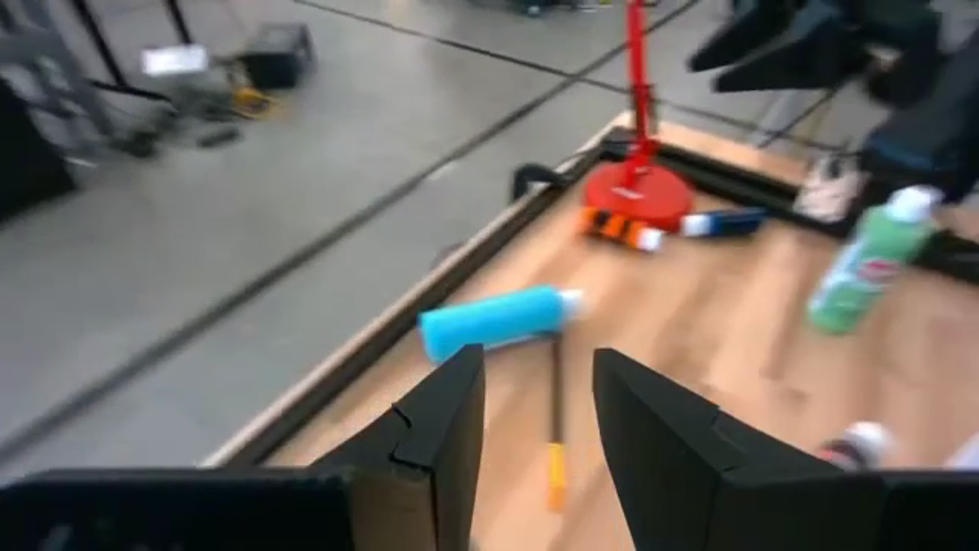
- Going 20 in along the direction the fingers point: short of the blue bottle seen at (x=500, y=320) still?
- no
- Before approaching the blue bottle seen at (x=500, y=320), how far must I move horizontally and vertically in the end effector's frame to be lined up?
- 0.2 in left / 5.7 in down
